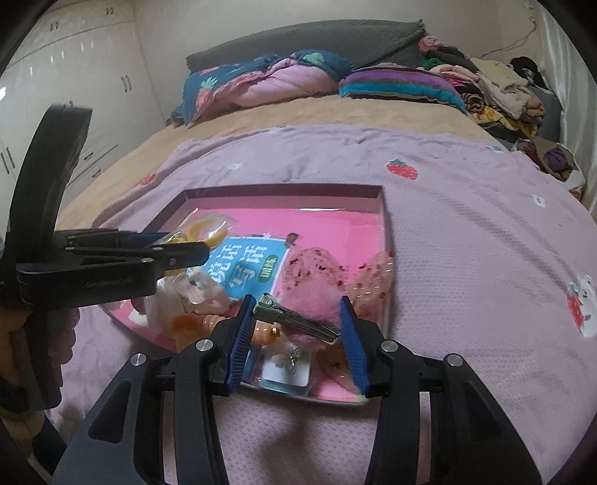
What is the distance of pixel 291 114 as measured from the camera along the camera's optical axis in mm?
760

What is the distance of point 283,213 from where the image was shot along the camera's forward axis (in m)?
0.296

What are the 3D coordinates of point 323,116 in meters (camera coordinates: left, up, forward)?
(-0.090, 0.425, 0.670)

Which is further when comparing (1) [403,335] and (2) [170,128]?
(2) [170,128]

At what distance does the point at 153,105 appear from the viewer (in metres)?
1.991

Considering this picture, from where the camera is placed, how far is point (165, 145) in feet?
2.954

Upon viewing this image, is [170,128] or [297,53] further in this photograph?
[170,128]

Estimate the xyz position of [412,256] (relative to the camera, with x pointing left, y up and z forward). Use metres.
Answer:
(-0.116, -0.011, 0.208)

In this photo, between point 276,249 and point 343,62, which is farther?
point 343,62

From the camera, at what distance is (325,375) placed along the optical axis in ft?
0.452

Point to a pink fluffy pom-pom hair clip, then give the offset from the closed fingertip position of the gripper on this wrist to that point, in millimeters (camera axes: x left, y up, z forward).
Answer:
[310,310], offset (-6, 3, -16)

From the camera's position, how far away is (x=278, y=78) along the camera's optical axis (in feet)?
3.232

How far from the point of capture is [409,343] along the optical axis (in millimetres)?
149

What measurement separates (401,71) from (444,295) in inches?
43.91

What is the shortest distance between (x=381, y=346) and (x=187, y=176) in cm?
49.1

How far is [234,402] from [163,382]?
0.349ft

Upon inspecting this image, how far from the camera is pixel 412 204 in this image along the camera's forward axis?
0.863ft

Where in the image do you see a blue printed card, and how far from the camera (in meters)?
(246, 269), 0.232 meters
